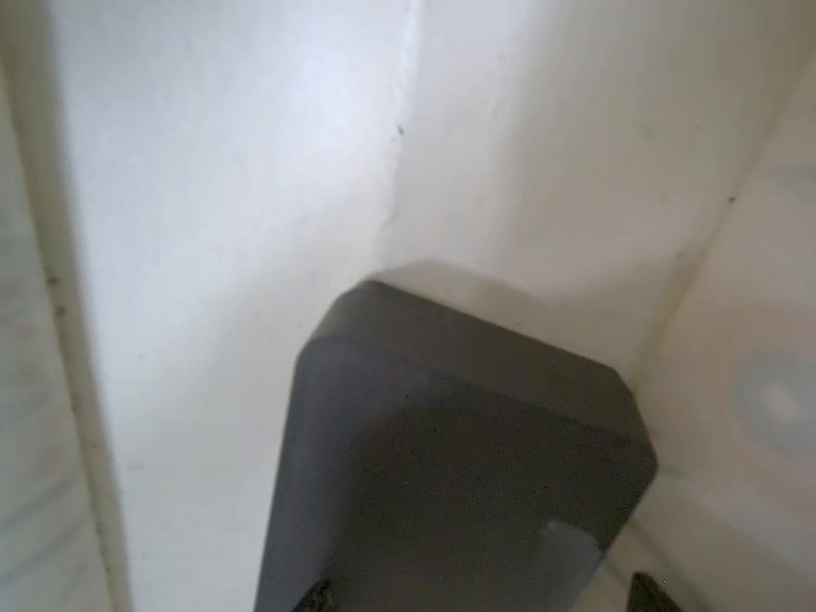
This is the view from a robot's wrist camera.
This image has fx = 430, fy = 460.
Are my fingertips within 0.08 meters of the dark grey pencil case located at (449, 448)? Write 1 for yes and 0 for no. 1
